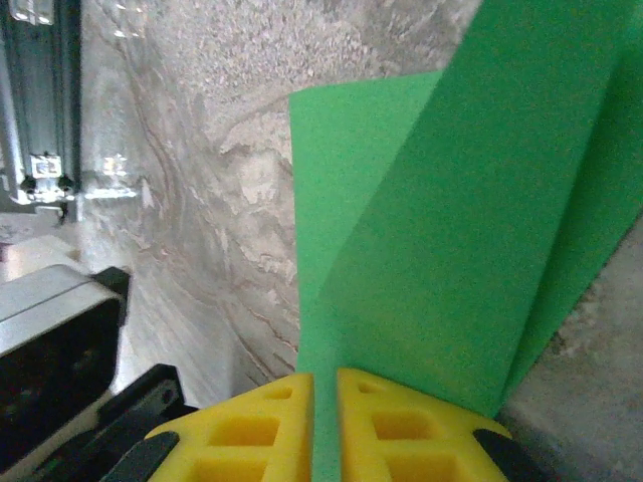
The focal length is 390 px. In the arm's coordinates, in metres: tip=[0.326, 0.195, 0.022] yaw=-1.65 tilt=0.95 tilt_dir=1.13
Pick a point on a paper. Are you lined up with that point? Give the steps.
Paper: pixel (472, 221)
Where the gripper would land if lowered straight down: (344, 382)
Gap right in the image ≈ 0.034 m
Gap up in the image ≈ 0.043 m
Image right, in the arm's axes = (cos(yaw), sin(yaw)) = (cos(-1.65), sin(-1.65)) = (-0.079, -0.997)
Image up, in the arm's axes = (-sin(yaw), cos(yaw)) = (0.997, -0.079)
Move = gap right * image right + gap up * image up = 0.034 * (-0.079, -0.997) + 0.043 * (0.997, -0.079) = (0.040, -0.037) m
New position = tip + move = (0.326, 0.195) + (0.040, -0.037) = (0.366, 0.158) m
Length of the move = sqrt(0.040^2 + (-0.037)^2) = 0.054 m
Lined up (within 0.02 m)? 0.054 >= 0.02, so no
